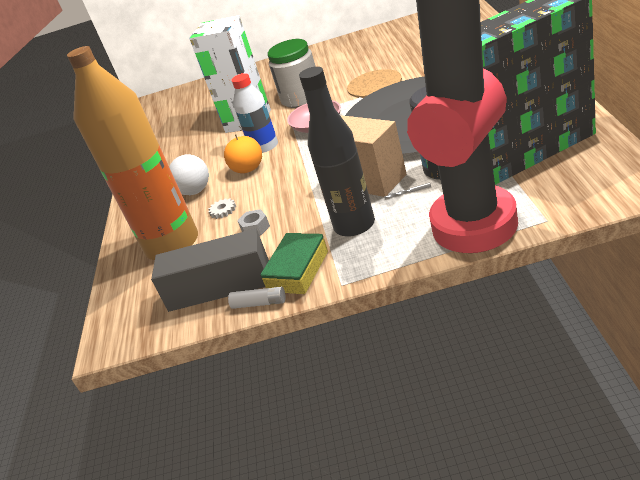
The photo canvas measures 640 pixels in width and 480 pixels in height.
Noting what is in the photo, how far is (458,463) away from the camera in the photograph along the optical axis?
151.8 cm

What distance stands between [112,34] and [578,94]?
0.991 m

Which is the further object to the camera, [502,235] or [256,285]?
[256,285]

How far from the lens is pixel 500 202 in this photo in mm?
873

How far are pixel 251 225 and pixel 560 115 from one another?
1.491 ft

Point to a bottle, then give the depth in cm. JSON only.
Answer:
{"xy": [335, 159], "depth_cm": 88.4}

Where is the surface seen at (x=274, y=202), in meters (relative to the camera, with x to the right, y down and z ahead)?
(-0.070, -0.058, 1.078)

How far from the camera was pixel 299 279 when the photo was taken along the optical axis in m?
0.870

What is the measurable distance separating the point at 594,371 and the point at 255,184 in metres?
0.964

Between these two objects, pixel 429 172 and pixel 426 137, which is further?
pixel 429 172

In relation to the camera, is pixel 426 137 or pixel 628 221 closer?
pixel 426 137

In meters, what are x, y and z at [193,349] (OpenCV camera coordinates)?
(-0.158, 0.137, 0.873)

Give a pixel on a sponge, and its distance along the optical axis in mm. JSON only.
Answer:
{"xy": [295, 262], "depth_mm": 891}

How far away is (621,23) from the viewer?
112.9 centimetres

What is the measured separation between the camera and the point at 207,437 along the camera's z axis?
1757mm

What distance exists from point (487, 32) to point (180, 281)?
499mm

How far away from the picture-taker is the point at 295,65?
4.159ft

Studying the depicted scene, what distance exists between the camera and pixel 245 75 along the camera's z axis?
116.1 centimetres

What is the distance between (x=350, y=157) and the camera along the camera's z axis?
0.893 metres
